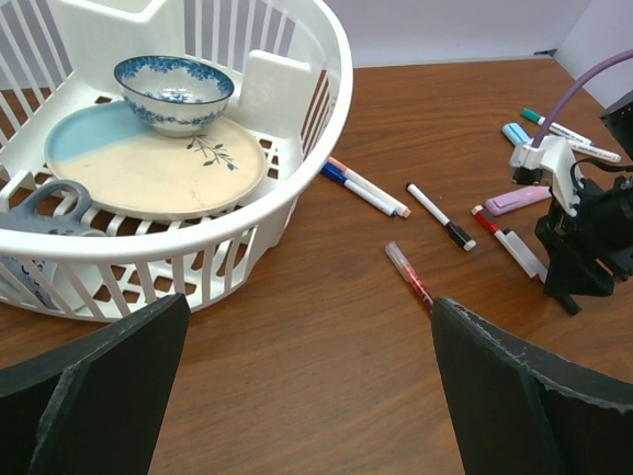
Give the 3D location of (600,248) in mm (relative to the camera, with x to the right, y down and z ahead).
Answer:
(263, 10, 382)

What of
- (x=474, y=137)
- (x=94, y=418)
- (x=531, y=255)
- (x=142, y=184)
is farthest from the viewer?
(x=474, y=137)

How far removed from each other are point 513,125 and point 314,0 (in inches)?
14.37

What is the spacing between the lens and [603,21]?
0.776 meters

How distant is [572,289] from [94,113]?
53.3 cm

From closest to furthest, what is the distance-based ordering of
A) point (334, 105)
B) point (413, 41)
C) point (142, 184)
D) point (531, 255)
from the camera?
point (334, 105) < point (142, 184) < point (531, 255) < point (413, 41)

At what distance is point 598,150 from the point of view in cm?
64.8

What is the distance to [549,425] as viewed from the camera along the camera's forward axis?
0.228 ft

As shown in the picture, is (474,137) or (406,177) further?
(474,137)

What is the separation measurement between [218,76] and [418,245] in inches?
11.68

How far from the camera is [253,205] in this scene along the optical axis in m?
0.267

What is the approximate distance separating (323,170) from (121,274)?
24.8 cm

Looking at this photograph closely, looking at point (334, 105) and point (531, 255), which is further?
point (531, 255)

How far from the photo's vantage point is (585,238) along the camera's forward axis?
38.5 centimetres

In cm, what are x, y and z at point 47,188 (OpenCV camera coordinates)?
(-21.9, -4.0, 35.3)

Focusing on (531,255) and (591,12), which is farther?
(591,12)

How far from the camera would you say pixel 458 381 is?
0.383 ft

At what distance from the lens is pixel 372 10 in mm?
623

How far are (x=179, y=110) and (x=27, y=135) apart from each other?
0.162m

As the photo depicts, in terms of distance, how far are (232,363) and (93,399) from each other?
28.9 cm

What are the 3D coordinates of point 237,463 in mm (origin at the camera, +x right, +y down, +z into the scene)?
(-60, 172, 327)

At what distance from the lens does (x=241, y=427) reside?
13.49 inches

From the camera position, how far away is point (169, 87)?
489 millimetres
